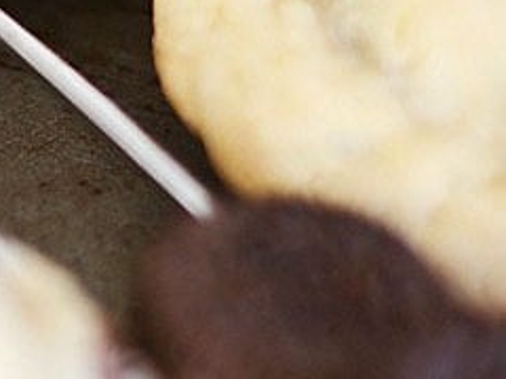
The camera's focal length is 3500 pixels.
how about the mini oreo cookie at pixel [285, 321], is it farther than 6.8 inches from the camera Yes
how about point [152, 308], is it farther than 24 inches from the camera No
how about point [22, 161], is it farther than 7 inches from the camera Yes
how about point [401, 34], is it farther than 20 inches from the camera No
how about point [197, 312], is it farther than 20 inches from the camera No
